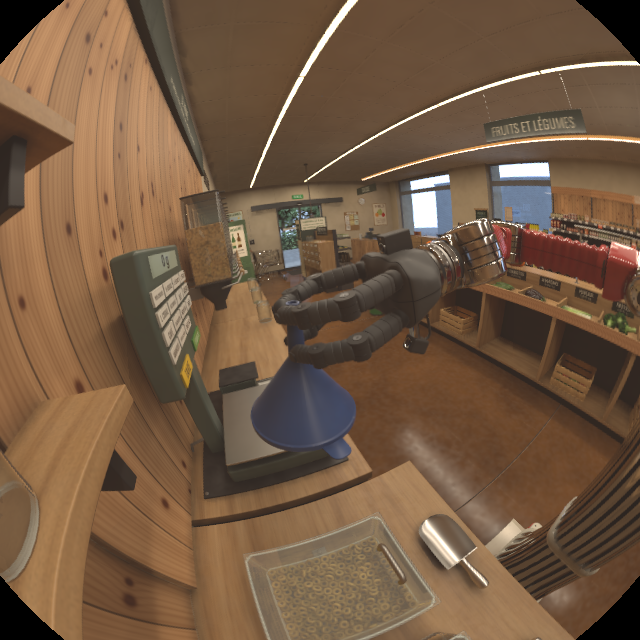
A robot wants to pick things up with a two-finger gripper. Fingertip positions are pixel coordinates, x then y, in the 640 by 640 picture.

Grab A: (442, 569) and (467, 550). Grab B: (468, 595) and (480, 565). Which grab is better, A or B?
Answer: B

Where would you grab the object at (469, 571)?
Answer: [[455, 576], [486, 573]]

